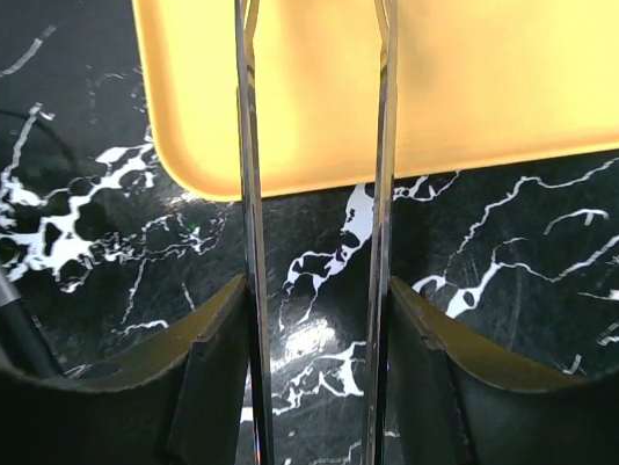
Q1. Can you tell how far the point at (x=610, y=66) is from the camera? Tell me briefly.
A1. It's about 190 millimetres away.

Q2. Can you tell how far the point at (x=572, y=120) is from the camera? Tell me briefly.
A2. It's about 194 millimetres away.

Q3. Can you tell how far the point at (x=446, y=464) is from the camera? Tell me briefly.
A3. It's about 76 millimetres away.

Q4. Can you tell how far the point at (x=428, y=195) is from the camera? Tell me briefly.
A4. It's about 208 millimetres away.

